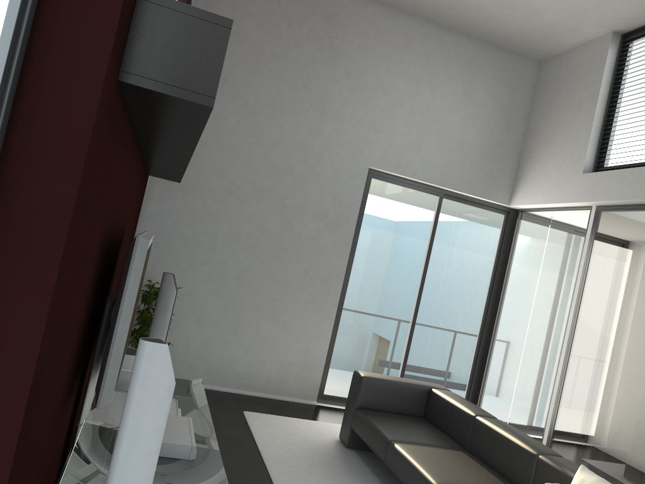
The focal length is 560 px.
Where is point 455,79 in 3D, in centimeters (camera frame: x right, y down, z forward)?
(155, -188, 649)

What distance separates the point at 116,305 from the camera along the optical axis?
260cm

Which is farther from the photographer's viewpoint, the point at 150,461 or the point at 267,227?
the point at 267,227

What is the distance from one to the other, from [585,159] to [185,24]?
496cm

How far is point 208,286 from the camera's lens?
579 cm

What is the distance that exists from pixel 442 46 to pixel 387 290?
113 inches

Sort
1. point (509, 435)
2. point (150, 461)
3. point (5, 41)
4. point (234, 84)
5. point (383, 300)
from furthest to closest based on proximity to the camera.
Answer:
point (383, 300) → point (234, 84) → point (509, 435) → point (150, 461) → point (5, 41)

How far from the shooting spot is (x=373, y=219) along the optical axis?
20.9 ft

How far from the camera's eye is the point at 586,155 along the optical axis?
5665mm

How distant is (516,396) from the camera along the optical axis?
6104 mm

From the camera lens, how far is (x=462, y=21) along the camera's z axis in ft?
20.4

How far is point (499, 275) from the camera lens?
22.5 feet

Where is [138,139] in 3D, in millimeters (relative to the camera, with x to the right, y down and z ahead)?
(-976, -544, 2969)

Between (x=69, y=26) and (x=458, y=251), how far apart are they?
18.9 feet

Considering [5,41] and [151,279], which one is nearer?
[5,41]

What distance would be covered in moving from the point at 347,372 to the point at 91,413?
11.8 feet

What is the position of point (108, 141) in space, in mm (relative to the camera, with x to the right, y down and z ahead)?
(-725, -341, 1894)

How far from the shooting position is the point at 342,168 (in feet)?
20.2

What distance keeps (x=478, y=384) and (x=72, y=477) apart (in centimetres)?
534

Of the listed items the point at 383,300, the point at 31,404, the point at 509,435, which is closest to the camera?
the point at 31,404

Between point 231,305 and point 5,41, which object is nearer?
point 5,41

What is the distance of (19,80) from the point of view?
1.45 metres

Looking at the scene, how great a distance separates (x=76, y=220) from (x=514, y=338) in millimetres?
5674
